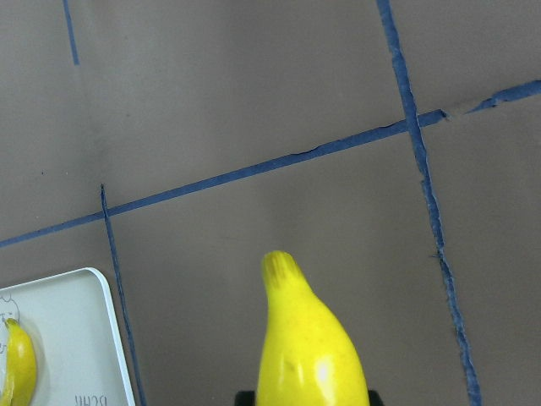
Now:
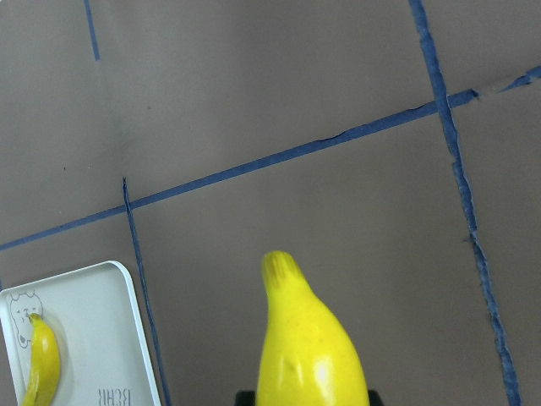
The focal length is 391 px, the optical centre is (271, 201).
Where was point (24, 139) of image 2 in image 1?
[2, 142]
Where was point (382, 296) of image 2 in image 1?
[353, 309]
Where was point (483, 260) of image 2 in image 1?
[450, 277]
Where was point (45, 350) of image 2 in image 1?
[21, 356]
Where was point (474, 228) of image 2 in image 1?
[441, 245]
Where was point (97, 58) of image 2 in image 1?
[76, 63]
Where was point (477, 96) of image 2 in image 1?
[445, 116]
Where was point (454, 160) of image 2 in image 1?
[423, 178]
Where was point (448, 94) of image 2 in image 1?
[418, 113]
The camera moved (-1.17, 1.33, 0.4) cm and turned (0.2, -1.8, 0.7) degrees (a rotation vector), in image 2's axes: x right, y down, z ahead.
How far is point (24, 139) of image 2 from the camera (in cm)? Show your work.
Match in image 1: (2, 142)
Lens distortion: small
Without the rotation = (2, 142) rotated by (-0.2, 1.8, -0.7) degrees = (19, 148)
Disparity in y = 148 − 139 = 9 px, too small to triangulate
Depth by eye ≈ 65.0 cm
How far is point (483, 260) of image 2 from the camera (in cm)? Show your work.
Match in image 1: (450, 277)
Lens distortion: small
Without the rotation = (450, 277) rotated by (-0.2, 1.8, -0.7) degrees = (466, 277)
Disparity in x = 466 − 483 = -17 px
Pixels from centre = 466 − 271 = 195 px
Depth = (focal length × move right − pixels from centre × move ahead) ÷ disparity = (391 × (-1.17) − 195 × 0.4) ÷ (-17) = (-457.47 − 78) ÷ (-17) = -535.47 ÷ (-17) = 31.5 cm
